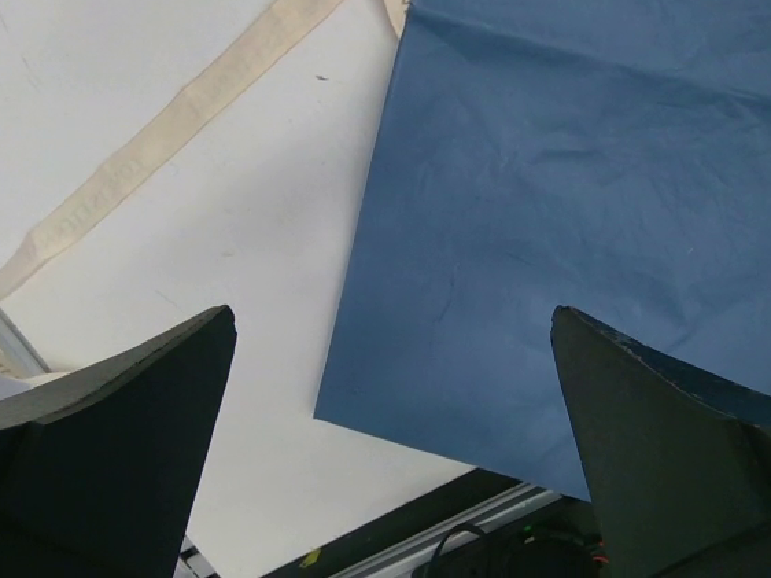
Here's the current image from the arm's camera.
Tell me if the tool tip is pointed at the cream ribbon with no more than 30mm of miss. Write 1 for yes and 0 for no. 0
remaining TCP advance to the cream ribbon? 219mm.
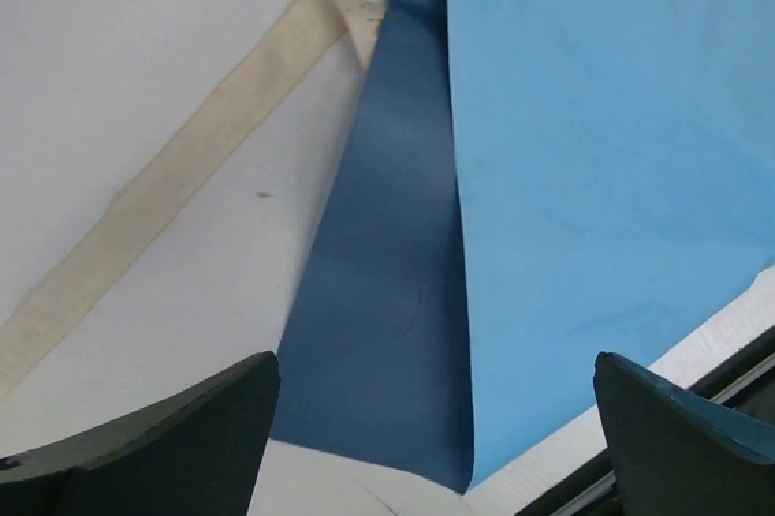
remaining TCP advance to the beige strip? 190mm.
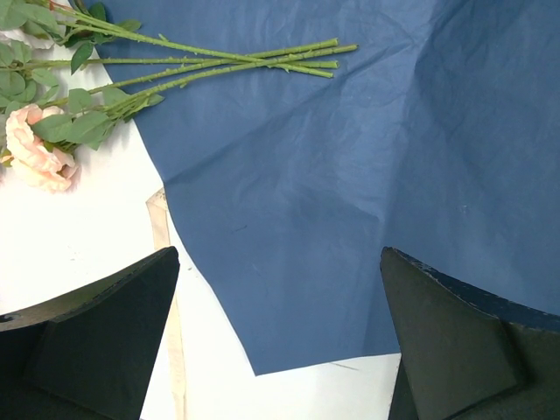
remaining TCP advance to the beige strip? 204mm.
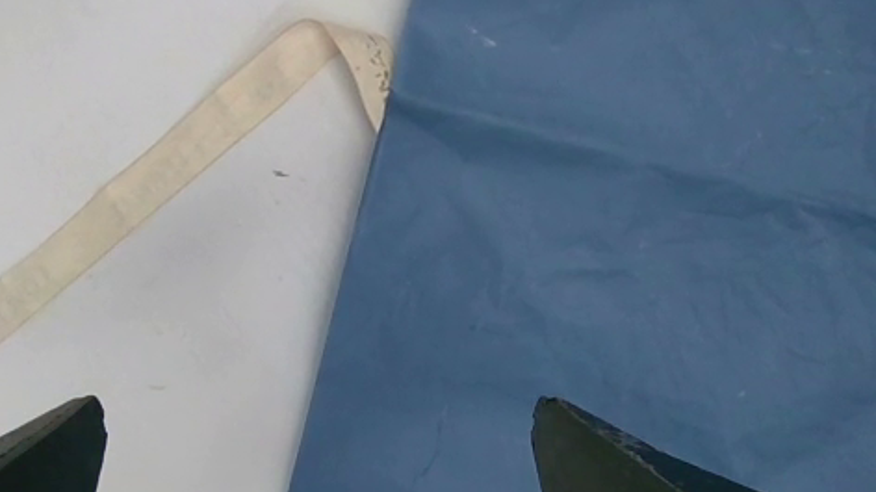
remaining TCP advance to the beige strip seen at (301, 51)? 219mm.
